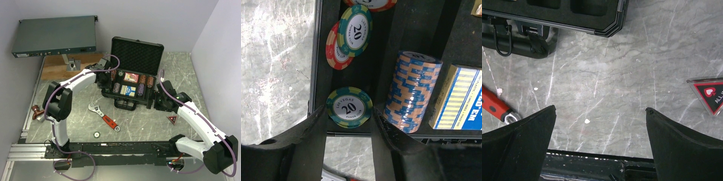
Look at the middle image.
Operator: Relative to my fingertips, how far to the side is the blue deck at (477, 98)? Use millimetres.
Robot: Right by 121 mm
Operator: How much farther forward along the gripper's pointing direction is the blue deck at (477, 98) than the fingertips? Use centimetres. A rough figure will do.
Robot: ~2 cm
